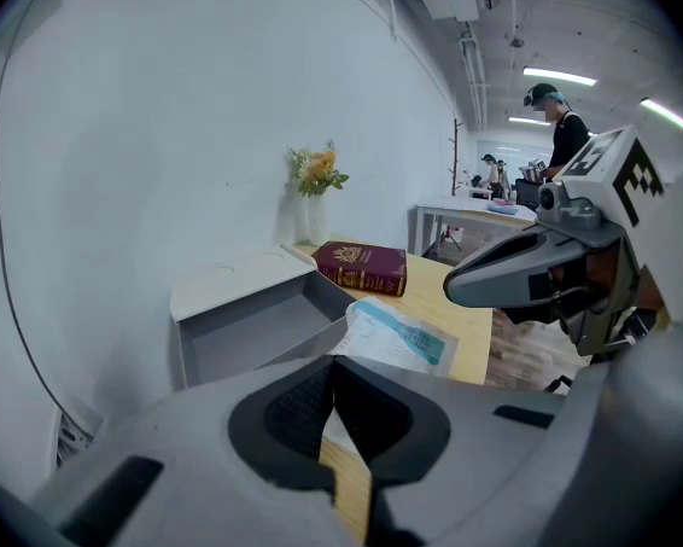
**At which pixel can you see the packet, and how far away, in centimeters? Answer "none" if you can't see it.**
[401, 333], 14.5 cm

